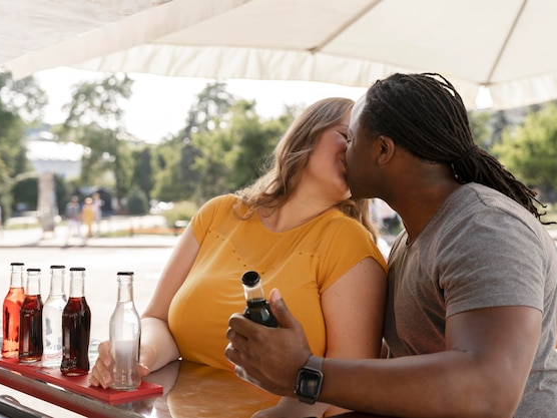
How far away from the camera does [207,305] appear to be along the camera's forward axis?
2.25 metres

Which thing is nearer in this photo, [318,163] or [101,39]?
[318,163]

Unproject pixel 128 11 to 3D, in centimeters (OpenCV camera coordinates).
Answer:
(-52, -68, 248)

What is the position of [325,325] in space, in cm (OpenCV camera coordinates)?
(14, 35, 213)

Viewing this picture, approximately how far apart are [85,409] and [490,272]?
997mm

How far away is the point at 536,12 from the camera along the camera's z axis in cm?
371

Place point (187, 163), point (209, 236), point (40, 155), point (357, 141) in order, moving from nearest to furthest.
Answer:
point (357, 141), point (209, 236), point (187, 163), point (40, 155)

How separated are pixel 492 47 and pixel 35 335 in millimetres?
3026

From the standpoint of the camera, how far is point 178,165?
31811 millimetres

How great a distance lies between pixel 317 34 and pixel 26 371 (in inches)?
97.4

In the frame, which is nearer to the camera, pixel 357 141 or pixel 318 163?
pixel 357 141

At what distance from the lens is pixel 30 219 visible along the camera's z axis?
3097 centimetres

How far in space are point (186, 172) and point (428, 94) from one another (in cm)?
3066

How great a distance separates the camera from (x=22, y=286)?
2.09 m

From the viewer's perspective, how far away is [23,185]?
105ft

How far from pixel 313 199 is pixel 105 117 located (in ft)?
105

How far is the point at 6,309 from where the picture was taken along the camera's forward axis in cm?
213

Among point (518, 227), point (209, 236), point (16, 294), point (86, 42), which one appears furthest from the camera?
point (86, 42)

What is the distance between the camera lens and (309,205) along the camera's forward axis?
2439 mm

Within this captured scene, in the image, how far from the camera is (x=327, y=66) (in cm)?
406

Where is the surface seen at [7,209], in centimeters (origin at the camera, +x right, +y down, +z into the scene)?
(-1078, 0, 2847)

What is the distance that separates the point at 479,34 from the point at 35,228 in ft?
87.5

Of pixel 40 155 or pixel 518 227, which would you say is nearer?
pixel 518 227
